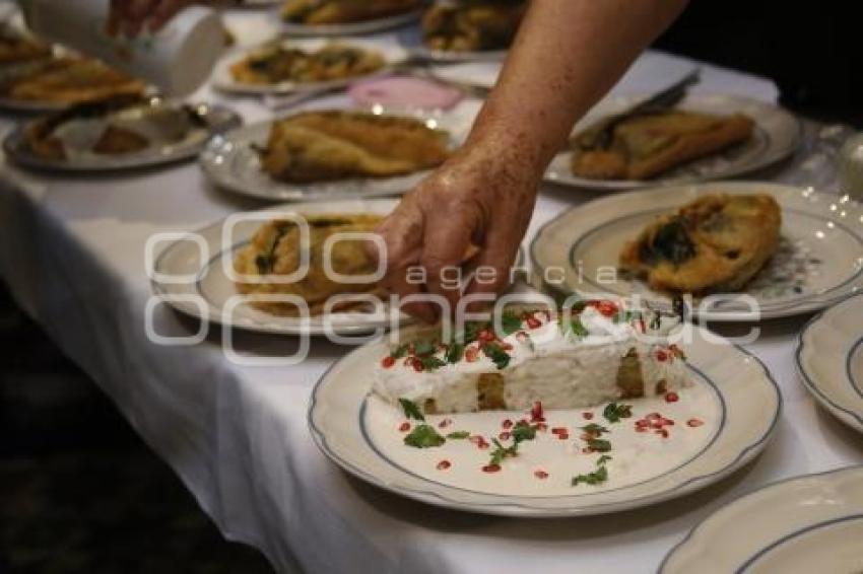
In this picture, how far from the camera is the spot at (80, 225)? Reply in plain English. About 1660 millimeters from the camera.
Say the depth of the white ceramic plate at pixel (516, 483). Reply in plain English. About 1112 millimeters from the camera.
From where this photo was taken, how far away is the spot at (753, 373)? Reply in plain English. The depth is 1182 millimeters.
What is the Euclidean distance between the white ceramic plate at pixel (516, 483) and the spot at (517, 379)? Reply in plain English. The distance is about 98 millimeters.
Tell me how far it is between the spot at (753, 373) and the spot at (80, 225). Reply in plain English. Around 691 millimeters.
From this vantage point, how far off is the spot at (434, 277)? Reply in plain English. Somewhere near 1249 millimeters.
